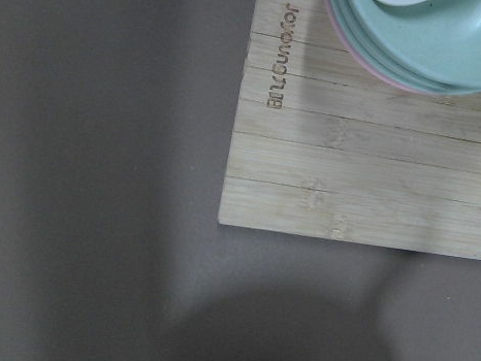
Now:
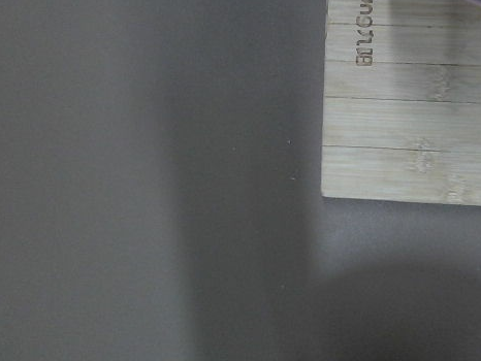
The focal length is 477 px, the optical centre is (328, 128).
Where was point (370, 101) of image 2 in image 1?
[274, 140]
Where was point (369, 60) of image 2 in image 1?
[279, 104]
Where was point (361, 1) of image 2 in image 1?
[279, 51]
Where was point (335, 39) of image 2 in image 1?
[251, 81]
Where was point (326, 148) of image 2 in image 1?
[229, 178]
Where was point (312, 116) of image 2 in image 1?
[218, 146]
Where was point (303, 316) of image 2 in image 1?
[182, 336]
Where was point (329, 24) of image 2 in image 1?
[248, 66]
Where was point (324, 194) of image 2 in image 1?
[220, 221]
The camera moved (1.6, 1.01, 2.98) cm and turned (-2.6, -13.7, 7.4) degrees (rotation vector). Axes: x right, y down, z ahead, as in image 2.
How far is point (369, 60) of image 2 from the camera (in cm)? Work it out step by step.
In image 1: (279, 104)
Lens distortion: small
Without the rotation = (279, 104) rotated by (2.6, 13.7, -7.4) degrees = (389, 81)
Shift in y = 81 - 60 = 21 px
Pixels from centre = 81 - 128 = -47 px
Depth = (focal length · move down - pixels from centre · move ahead) / shift = (477 · 1.01 - (-47) · 2.98) / 21 = (481.77 - (-140.06)) / 21 = 621.83 / 21 = 29.6 cm
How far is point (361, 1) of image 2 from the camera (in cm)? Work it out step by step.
In image 1: (279, 51)
Lens distortion: small
Without the rotation = (279, 51) rotated by (2.6, 13.7, -7.4) degrees = (382, 28)
Shift in y = 28 - 1 = 27 px
Pixels from centre = 28 - 128 = -100 px
Depth = (focal length · move down - pixels from centre · move ahead) / shift = (477 · 1.01 - (-100) · 2.98) / 27 = (481.77 - (-298)) / 27 = 779.77 / 27 = 28.9 cm
